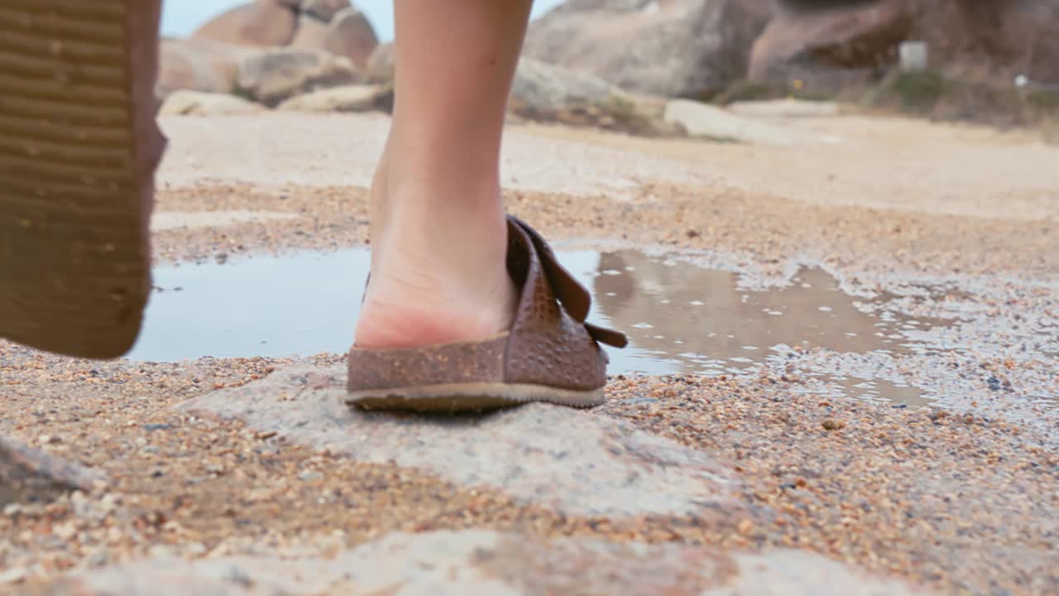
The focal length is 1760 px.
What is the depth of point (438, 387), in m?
0.875
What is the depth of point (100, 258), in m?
0.748
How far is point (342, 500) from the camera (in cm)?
79.1
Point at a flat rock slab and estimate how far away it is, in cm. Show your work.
Position in the image: (491, 569)
Edge pixels: (52, 588), (910, 588)
Apparent size = 910 - 52 = 858 px
Real size ≈ 35.1 cm
Depth = focal length × real size / apparent size = 1760 × 35.1 / 858 = 72.0 cm
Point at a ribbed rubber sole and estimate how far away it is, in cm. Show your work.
Position in the image: (470, 398)
Edge pixels: (345, 400), (601, 396)
Apparent size = √((601 - 345)² + (400 - 396)²) = 256 px
Real size ≈ 12.8 cm
Depth = focal length × real size / apparent size = 1760 × 12.8 / 256 = 88.0 cm
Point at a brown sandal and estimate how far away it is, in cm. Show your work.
Position in the image: (505, 357)
Edge pixels: (348, 403), (622, 333)
Apparent size = √((622 - 348)² + (403 - 333)²) = 283 px
Real size ≈ 14.3 cm
Depth = focal length × real size / apparent size = 1760 × 14.3 / 283 = 88.9 cm
